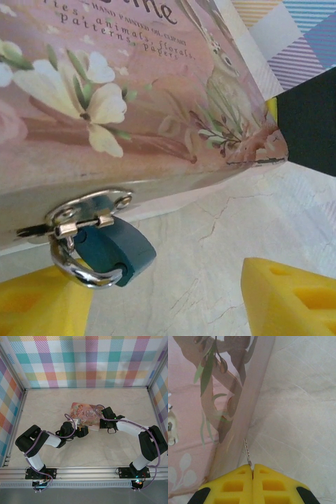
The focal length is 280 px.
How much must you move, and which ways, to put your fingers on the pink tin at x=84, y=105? The fingertips need to go 2 cm left, 6 cm up and 1 cm back.
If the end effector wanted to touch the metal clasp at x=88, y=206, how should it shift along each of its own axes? Looks like 2 cm left, 4 cm up and 1 cm back.
